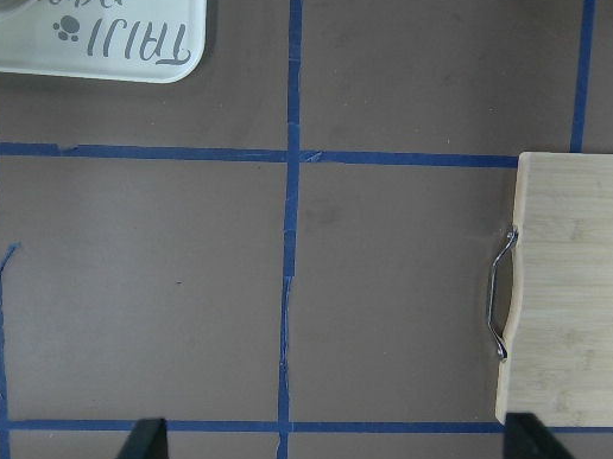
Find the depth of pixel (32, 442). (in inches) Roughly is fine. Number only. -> 19
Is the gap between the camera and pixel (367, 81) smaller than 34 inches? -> Yes
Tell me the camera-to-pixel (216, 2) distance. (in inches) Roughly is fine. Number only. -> 17
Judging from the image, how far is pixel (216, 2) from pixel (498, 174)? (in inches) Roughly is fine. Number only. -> 11
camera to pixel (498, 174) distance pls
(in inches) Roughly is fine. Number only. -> 18
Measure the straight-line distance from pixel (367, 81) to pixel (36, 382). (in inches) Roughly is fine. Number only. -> 15
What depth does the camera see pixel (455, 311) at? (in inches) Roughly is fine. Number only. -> 19
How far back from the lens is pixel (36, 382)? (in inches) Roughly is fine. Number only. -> 18
